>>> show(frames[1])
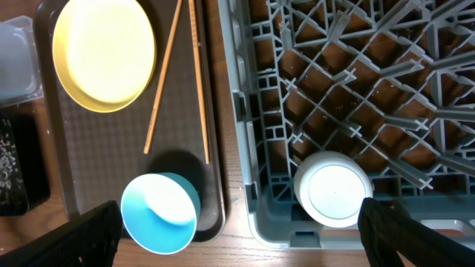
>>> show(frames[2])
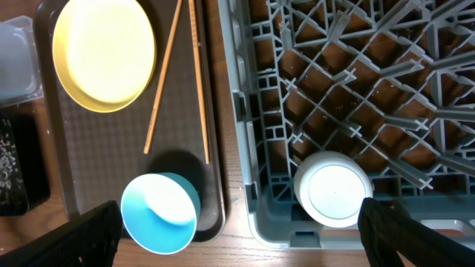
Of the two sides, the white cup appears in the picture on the right.
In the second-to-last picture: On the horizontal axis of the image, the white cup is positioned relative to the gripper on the right.
